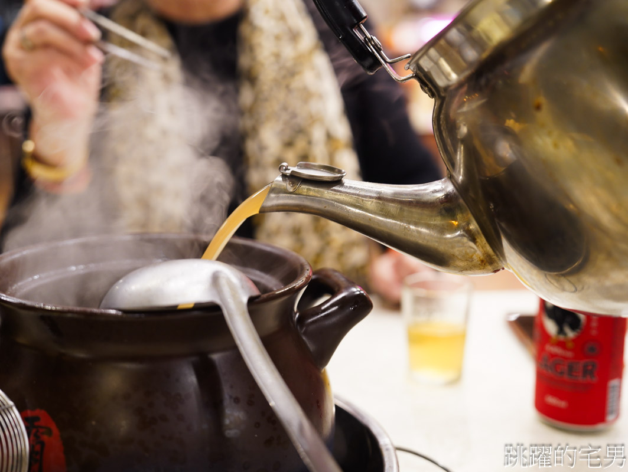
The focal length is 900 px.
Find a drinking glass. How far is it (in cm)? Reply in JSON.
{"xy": [435, 324], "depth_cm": 71.1}
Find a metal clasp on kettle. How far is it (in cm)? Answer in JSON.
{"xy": [310, 173], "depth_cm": 48.9}
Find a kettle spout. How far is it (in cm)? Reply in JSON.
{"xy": [389, 216], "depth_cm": 48.8}
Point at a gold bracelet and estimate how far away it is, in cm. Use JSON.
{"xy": [44, 168], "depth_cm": 100.5}
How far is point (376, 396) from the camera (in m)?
0.68
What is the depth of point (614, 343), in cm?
61.0
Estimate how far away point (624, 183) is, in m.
0.43
